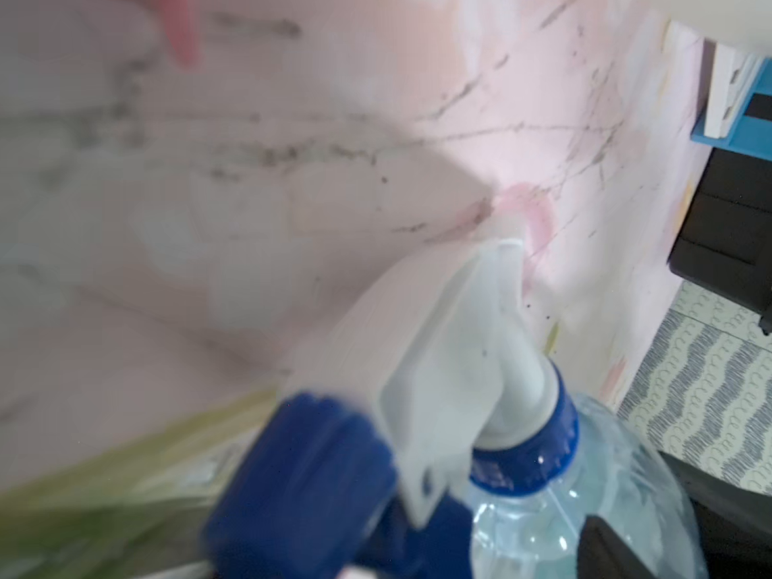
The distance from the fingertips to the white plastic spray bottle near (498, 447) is 2.5 centimetres.
